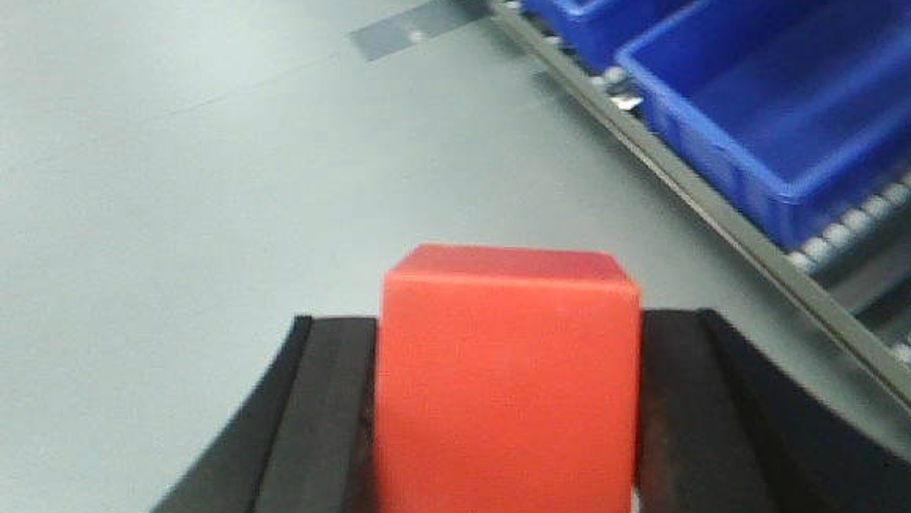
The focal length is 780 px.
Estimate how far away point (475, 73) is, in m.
1.72
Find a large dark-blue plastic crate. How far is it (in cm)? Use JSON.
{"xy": [815, 74], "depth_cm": 125.3}
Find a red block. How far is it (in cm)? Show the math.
Pixel: (508, 346)
Endpoints: (377, 387), (636, 401)
Size in pixels = √((636 - 377)² + (401 - 387)²) = 259 px
Actual size ≈ 3.5 cm
Distance from the camera = focal length · actual size / size in pixels = 780 · 3.5 / 259 = 10.5 cm
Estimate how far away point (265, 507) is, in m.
0.08
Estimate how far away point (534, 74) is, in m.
1.68
